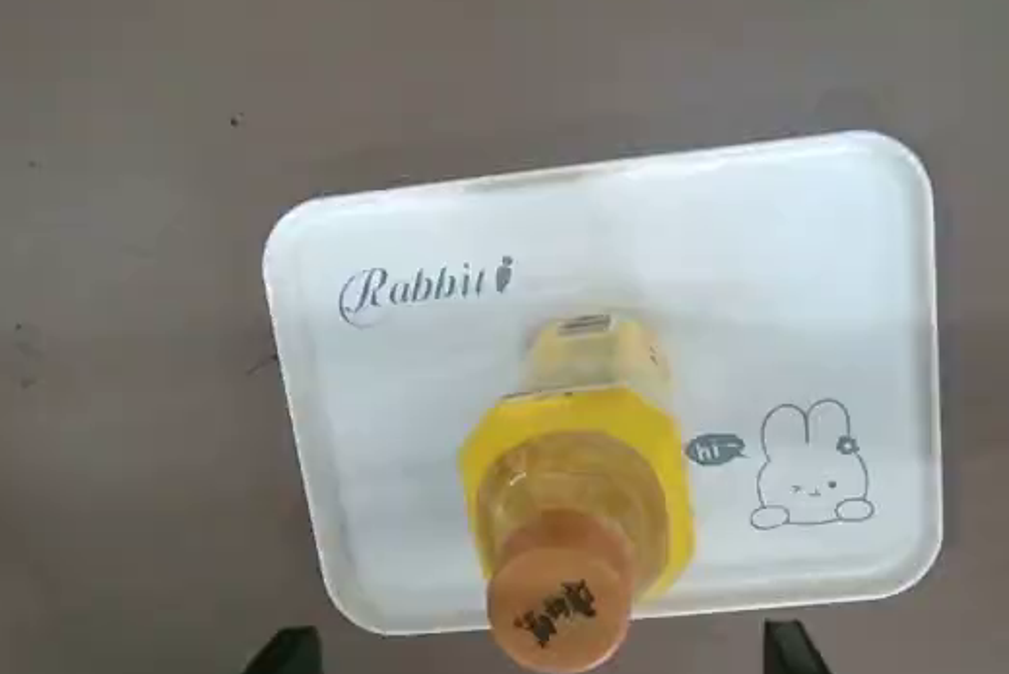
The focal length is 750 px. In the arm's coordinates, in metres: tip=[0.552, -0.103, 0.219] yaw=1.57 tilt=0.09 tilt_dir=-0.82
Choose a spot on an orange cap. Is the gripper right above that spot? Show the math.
Orange cap: at (559, 616)
Going straight down, the gripper lands at: (549, 627)
Offset right in the image ≈ 0.003 m
Offset up in the image ≈ 0.006 m
Image right, in the arm's axes = (cos(yaw), sin(yaw)) = (cos(1.57), sin(1.57)) = (0.001, 1.000)
Image up, in the arm's axes = (-sin(yaw), cos(yaw)) = (-1.000, 0.001)
Move = offset right × image right + offset up × image up = 0.003 × (0.001, 1.000) + 0.006 × (-1.000, 0.001) = (-0.006, 0.003) m
Goal = tip + move = (0.552, -0.103) + (-0.006, 0.003) = (0.546, -0.100) m
Distance to move = √((-0.006)² + 0.003²) = 0.007 m
Lined up (within 0.02 m)? 0.007 < 0.02, so yes
